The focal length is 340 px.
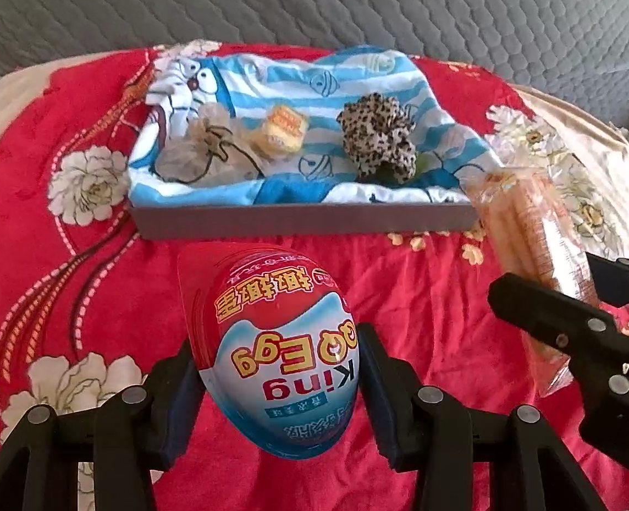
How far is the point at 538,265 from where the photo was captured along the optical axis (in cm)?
10.8

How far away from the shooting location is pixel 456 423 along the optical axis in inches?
2.71

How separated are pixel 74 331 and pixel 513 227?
10.53 inches

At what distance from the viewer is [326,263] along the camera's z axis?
25.8cm

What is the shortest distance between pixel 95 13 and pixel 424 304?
676mm

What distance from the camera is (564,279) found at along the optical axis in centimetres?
10.5

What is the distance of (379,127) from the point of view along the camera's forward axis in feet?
0.974

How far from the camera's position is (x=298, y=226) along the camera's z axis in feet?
0.861

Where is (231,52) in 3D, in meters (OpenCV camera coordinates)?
(-0.123, -0.311, 0.443)

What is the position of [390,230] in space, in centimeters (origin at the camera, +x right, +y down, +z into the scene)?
(6.5, -2.0, 28.3)

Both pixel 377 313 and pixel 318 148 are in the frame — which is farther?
pixel 318 148

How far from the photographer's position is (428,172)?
1.031 feet

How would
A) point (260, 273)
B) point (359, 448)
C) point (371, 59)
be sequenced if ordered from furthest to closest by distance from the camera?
point (371, 59) > point (359, 448) > point (260, 273)

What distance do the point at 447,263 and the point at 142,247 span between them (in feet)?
0.822

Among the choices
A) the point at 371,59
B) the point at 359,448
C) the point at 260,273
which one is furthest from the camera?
the point at 371,59

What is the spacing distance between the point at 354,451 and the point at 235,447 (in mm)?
72

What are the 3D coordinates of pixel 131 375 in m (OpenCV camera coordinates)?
(-0.120, 0.082, 0.193)

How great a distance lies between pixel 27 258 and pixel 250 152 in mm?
211

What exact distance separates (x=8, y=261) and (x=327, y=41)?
1.978ft

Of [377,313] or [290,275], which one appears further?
[377,313]

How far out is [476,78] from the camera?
0.482m

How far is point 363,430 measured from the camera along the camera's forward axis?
7.47 inches

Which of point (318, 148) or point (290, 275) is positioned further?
point (318, 148)
